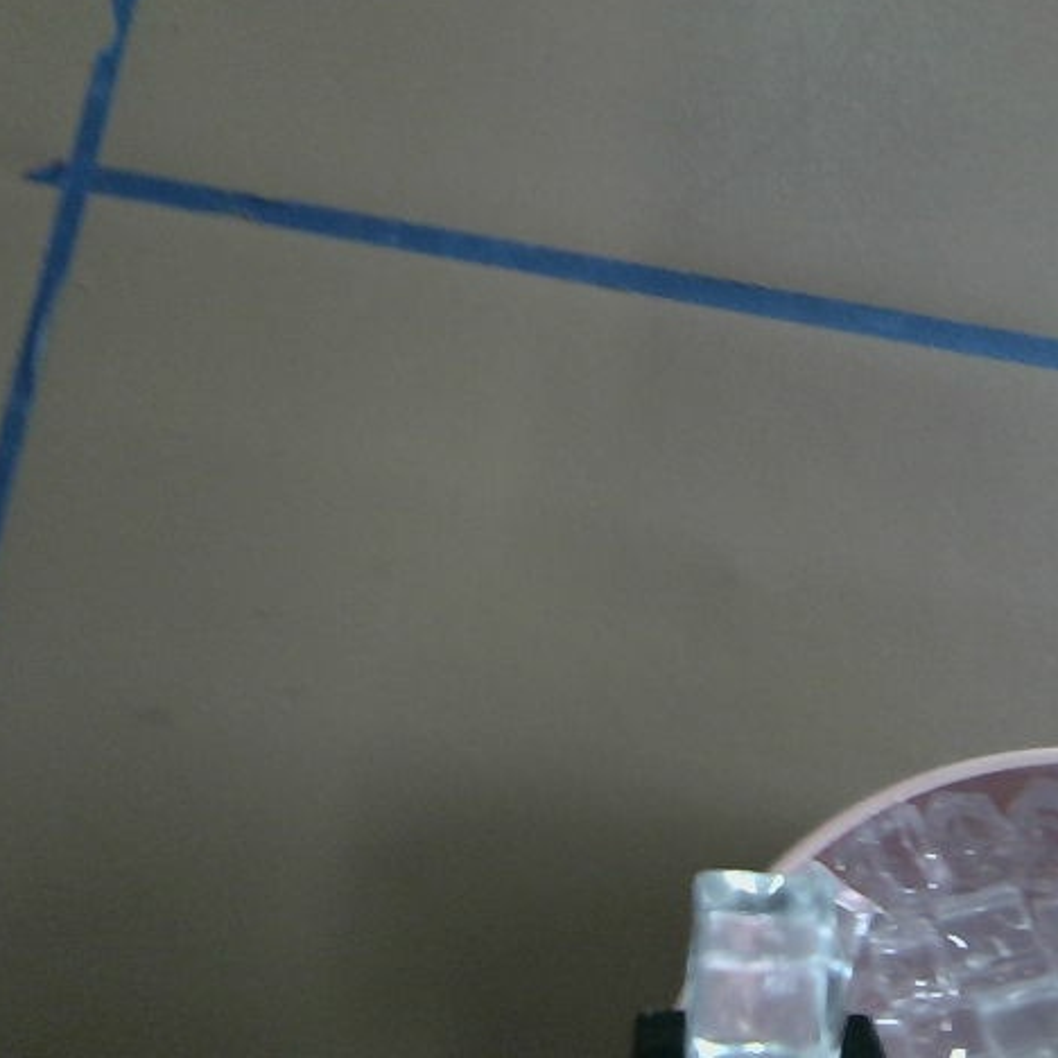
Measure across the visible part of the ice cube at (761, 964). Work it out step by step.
Physical size: about 2.5 cm
Edge pixels: (688, 964), (846, 964)
Apparent size = 846 - 688 = 158 px
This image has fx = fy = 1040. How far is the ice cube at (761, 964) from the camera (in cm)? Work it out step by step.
Distance from the camera = focal length * physical size / apparent size = 1040 * 2.5 / 158 = 16.5 cm
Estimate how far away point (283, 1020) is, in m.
0.33
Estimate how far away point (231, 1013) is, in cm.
33.3
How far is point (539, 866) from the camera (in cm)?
33.3
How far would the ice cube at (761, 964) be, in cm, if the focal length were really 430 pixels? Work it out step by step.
Distance from the camera = focal length * physical size / apparent size = 430 * 2.5 / 158 = 6.8 cm
